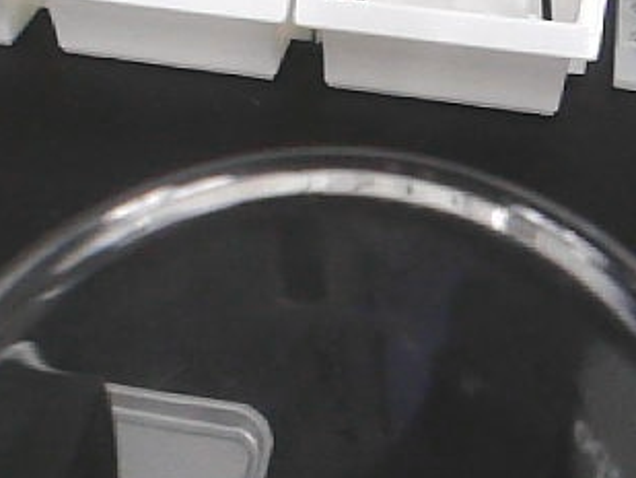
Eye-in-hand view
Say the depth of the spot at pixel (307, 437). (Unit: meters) 0.121 meters.
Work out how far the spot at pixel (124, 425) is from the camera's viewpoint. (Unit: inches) 4.2 inches.
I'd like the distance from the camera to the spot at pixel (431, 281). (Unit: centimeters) 10.8 centimeters.
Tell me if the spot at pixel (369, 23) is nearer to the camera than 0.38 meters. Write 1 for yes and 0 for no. 0
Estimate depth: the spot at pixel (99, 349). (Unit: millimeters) 103 millimeters.
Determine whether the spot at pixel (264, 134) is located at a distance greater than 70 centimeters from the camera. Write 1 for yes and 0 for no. 0
